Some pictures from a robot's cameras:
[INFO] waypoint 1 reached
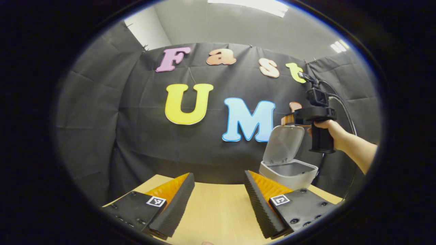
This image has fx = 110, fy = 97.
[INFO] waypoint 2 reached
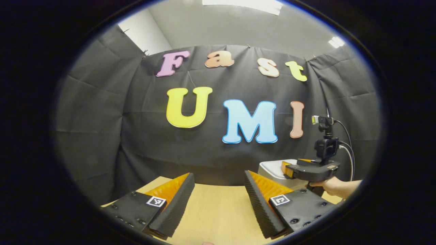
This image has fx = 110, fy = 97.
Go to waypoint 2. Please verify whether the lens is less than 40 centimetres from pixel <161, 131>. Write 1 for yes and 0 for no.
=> 0
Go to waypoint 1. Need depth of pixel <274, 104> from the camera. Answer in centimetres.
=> 79.3 centimetres
